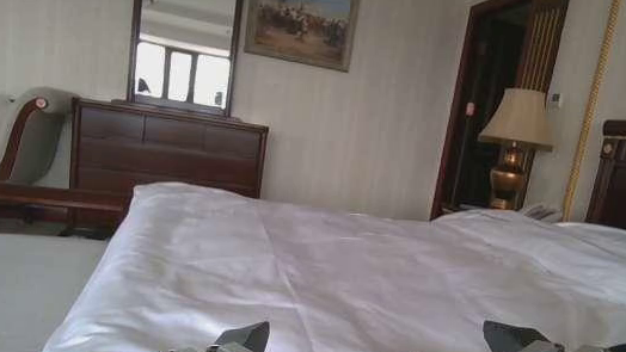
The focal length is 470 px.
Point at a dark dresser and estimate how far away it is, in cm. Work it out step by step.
Pixel: (126, 144)
Opposite edges: (73, 143), (262, 159)
Span in pixels = √((262 - 73)² + (159 - 143)²) = 190 px
True span ≈ 113.8 cm
Depth = focal length · true span / span in pixels = 470 · 113.8 / 190 = 281.5 cm
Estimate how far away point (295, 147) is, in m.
3.724
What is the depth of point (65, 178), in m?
3.207
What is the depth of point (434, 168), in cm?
412.8
